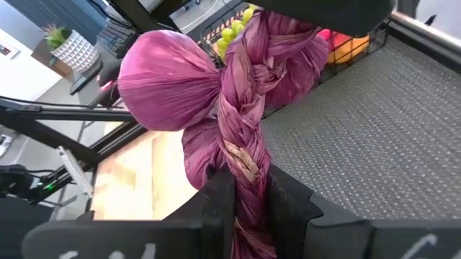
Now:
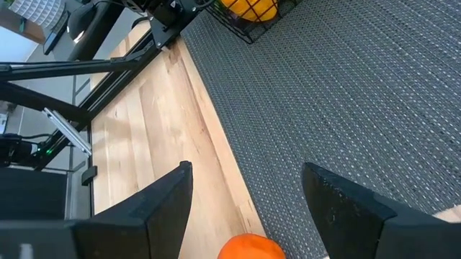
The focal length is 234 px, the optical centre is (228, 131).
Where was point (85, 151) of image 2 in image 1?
[86, 193]
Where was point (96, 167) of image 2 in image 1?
[93, 211]
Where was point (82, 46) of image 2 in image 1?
[106, 93]
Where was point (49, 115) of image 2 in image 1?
[61, 153]
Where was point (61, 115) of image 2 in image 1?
[73, 155]
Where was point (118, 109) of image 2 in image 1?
[127, 157]
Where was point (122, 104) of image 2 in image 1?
[133, 152]
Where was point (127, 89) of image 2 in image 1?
[141, 138]
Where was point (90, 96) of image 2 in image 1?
[103, 140]
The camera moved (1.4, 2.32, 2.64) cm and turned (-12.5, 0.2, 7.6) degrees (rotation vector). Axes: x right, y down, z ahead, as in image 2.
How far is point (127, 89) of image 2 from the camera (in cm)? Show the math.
Same point in image 1: (141, 138)
Lens distortion: small
With the camera's turn undone = (141, 138) rotated by (12.5, -0.2, -7.6) degrees = (137, 98)
Parallax in x = 137 - 127 = 10 px
Pixels from centre = 137 - 228 = -91 px
Depth = (focal length * move right - pixels from centre * move ahead) / parallax = (234 * 1.4 - (-91) * 2.64) / 10 = (327.6 - (-240.24)) / 10 = 567.84 / 10 = 56.8 cm
